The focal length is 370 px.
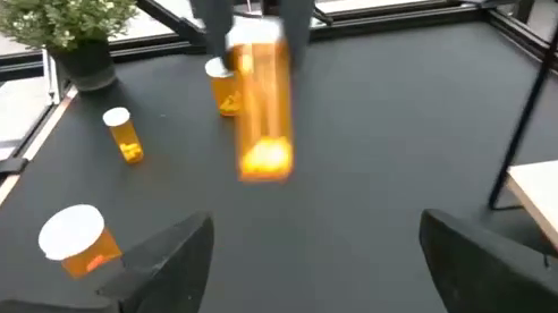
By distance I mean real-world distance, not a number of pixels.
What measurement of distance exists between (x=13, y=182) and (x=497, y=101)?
0.598m

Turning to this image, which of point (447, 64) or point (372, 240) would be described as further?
point (447, 64)

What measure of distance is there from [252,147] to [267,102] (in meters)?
0.020

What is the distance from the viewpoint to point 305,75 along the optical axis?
559 mm

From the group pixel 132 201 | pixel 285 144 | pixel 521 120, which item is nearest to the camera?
pixel 285 144

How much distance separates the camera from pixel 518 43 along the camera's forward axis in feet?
1.847

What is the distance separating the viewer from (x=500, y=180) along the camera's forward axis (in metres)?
0.311

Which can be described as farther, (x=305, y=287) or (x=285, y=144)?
(x=305, y=287)

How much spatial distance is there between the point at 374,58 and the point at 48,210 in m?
0.487

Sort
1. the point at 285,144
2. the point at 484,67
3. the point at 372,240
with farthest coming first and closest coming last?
1. the point at 484,67
2. the point at 372,240
3. the point at 285,144

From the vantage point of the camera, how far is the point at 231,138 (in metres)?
0.455

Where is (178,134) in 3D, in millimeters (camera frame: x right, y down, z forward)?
(-129, -28, 475)

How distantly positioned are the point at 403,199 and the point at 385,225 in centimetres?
3.8

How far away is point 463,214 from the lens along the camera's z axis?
330 millimetres

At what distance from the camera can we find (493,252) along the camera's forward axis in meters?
0.075

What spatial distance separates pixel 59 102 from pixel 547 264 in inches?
25.49

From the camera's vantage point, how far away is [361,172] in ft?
1.263

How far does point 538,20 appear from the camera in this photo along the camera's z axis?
2.535 metres

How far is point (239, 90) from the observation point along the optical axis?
6.23 inches

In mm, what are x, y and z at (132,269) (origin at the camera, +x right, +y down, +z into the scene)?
(-27, 21, 68)

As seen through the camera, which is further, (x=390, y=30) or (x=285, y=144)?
(x=390, y=30)

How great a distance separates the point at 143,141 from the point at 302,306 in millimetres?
301

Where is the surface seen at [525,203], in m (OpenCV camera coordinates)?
(0.193, 0.037, 0.284)
